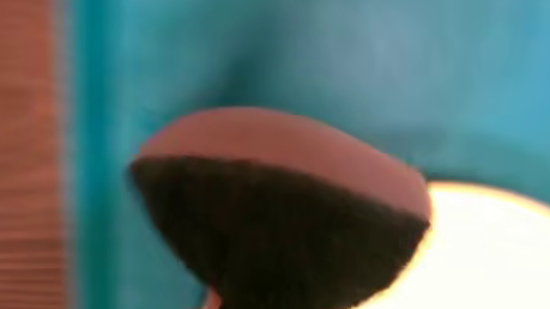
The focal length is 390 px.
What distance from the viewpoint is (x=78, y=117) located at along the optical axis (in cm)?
15.8

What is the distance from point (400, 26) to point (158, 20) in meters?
0.097

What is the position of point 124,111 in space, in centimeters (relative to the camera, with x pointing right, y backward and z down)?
(-6.6, -16.8, -1.8)

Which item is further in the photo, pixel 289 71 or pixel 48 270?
pixel 48 270

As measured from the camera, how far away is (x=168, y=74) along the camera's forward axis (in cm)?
16.4

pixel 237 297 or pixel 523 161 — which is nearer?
pixel 237 297

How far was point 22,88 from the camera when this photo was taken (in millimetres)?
170

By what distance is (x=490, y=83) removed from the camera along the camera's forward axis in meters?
0.161

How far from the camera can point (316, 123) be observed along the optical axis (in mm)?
166

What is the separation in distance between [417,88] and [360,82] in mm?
23

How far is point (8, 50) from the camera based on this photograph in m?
0.167

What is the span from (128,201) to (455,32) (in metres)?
0.155

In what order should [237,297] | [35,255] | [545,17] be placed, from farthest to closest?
[35,255]
[545,17]
[237,297]

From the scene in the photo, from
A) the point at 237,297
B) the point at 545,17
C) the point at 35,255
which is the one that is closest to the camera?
the point at 237,297

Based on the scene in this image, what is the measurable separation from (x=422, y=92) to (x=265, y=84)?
0.064 meters

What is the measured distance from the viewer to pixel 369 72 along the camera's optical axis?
0.162m

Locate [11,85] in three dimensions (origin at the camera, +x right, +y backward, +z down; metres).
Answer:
(-0.118, -0.170, -0.031)

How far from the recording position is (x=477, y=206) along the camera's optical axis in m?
0.168

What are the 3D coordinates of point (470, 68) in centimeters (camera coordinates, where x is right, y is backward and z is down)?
(7.8, -16.0, -3.4)

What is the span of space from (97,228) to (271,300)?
12.7 centimetres

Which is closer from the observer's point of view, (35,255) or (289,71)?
(289,71)

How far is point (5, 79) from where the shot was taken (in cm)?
17.0
